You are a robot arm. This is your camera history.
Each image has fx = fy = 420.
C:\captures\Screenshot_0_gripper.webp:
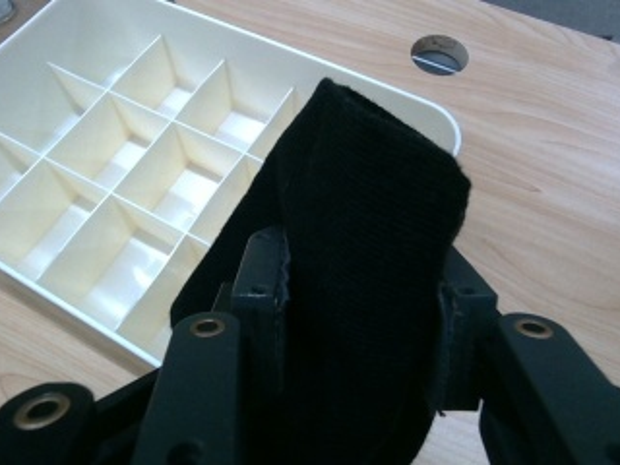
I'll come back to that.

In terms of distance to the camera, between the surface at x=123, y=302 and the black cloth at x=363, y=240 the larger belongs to the surface at x=123, y=302.
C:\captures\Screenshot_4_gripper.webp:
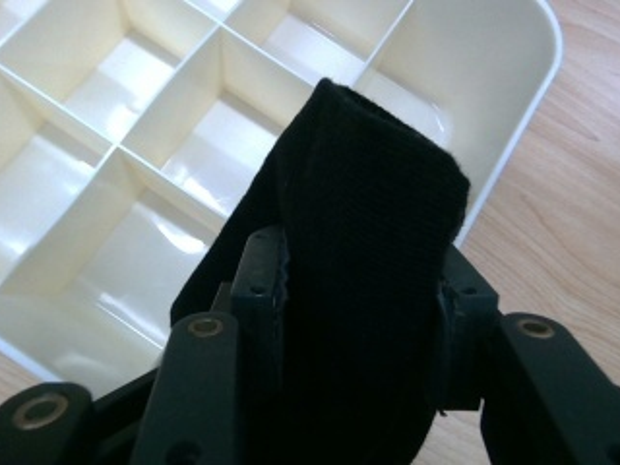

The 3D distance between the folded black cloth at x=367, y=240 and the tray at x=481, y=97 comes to 16 cm.
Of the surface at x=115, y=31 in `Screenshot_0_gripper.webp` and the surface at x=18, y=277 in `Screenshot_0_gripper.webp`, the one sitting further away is the surface at x=115, y=31 in `Screenshot_0_gripper.webp`.
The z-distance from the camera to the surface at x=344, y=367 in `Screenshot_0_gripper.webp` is 8 cm.
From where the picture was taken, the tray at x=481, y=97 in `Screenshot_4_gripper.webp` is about 20 cm away.
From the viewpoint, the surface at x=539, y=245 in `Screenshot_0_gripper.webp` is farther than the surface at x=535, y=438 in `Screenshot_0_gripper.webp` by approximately 24 cm.
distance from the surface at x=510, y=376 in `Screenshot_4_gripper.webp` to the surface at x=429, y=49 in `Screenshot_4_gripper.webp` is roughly 18 cm
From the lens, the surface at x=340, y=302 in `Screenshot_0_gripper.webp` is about 8 cm away.
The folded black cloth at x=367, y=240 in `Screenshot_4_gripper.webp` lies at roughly 7 cm from the camera.
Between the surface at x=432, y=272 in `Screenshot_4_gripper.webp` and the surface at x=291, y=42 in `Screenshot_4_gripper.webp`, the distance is 19 cm.
